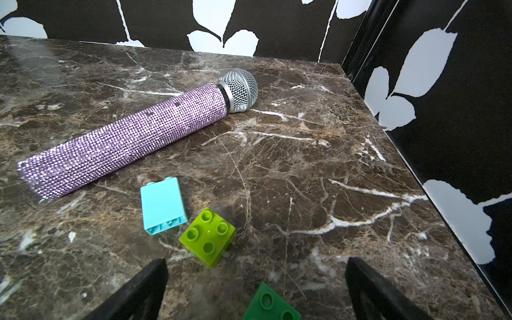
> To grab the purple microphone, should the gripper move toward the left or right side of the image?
Left
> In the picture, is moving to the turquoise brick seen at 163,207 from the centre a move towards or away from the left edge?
Towards
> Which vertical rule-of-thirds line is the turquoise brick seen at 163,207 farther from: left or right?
Right
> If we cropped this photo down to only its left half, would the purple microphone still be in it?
Yes
